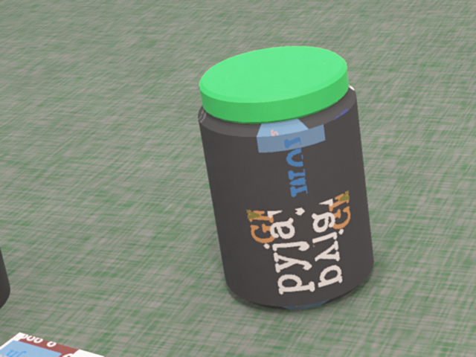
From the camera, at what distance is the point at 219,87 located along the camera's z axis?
634mm

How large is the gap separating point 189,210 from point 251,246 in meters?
0.16

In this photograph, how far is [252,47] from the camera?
1.10 m

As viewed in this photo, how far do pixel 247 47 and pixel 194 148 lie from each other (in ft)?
0.75

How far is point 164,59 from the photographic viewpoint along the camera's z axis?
3.613 feet

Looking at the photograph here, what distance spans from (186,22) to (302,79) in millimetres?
590

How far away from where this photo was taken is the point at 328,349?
0.62 m

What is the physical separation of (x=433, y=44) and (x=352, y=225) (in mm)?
423

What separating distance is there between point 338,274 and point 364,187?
51 millimetres

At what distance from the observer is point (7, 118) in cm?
101.7

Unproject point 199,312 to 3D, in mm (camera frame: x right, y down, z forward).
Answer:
(-22, 77, 679)

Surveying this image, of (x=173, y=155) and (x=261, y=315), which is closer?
(x=261, y=315)

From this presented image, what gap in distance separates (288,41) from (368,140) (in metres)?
0.26

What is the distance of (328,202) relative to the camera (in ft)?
2.09

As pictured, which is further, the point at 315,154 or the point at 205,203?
the point at 205,203

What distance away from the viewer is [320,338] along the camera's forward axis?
63.6 centimetres

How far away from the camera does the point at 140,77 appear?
1.06m

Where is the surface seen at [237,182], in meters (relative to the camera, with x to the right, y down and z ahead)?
(0.000, 0.002, 0.635)

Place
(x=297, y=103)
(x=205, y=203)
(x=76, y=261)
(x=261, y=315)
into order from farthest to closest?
(x=205, y=203) → (x=76, y=261) → (x=261, y=315) → (x=297, y=103)

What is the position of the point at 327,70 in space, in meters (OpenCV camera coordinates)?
(0.049, -0.059, 0.634)

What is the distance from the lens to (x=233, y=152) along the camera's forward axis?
62.7cm

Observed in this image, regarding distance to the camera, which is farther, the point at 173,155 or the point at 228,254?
the point at 173,155

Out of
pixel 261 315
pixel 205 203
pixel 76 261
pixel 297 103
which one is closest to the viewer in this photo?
pixel 297 103
